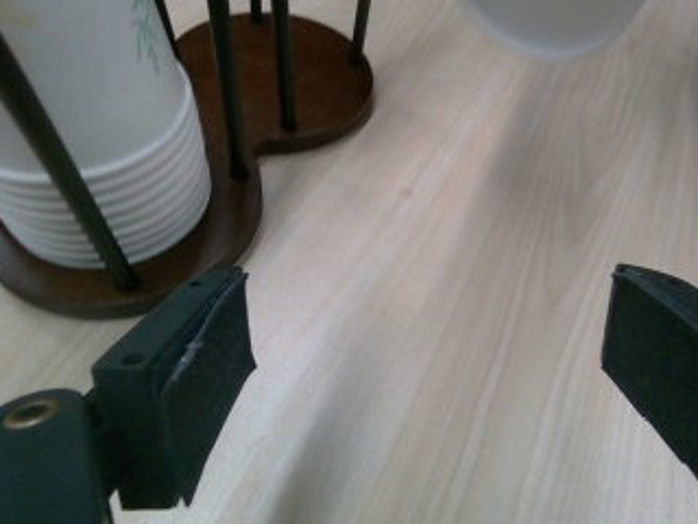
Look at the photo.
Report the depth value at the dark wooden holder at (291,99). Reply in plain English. Close to 0.211 meters.
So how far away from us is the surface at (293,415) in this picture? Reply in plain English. The depth is 0.163 meters.
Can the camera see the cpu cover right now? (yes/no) No.
